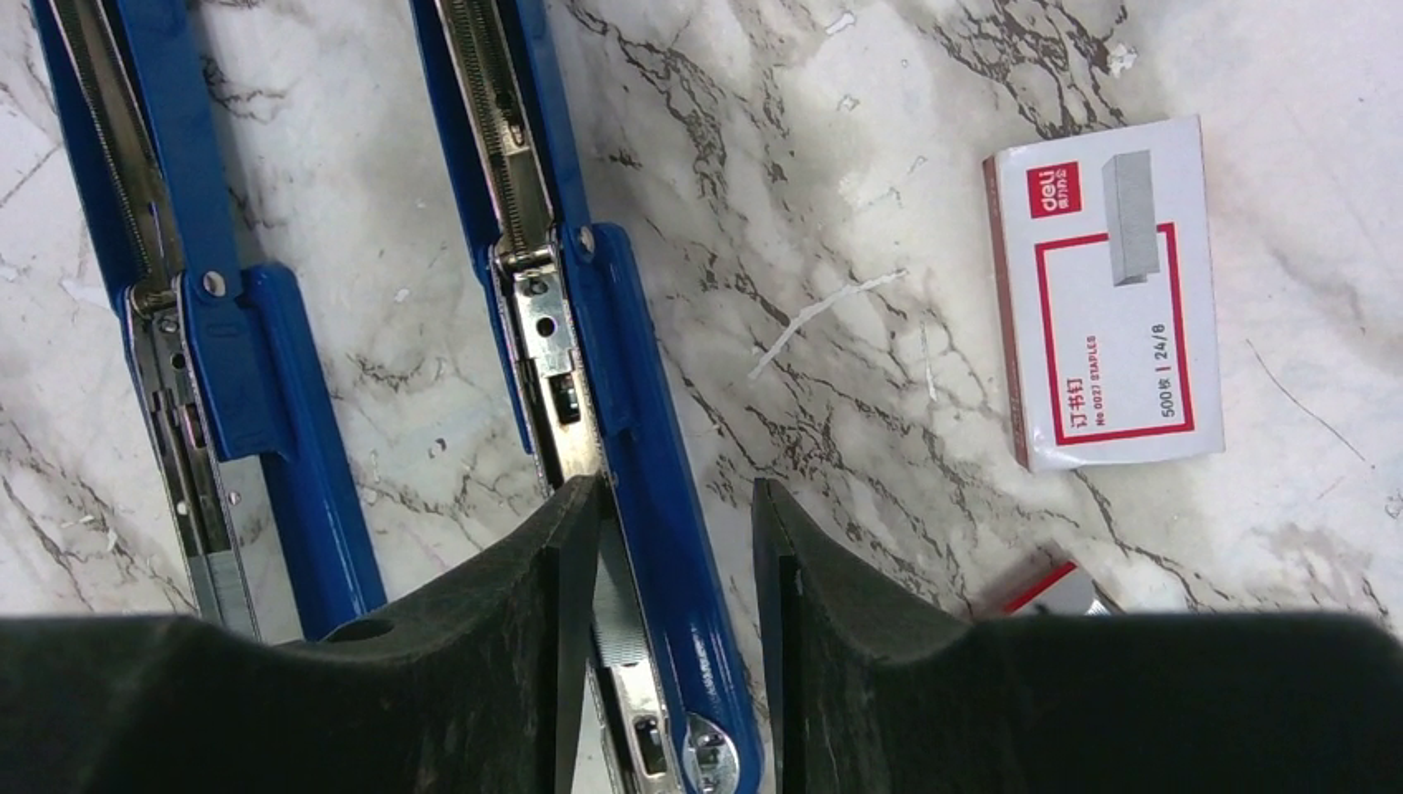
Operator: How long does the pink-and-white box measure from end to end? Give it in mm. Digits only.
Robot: 67
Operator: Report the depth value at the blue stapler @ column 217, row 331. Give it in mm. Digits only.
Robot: 168
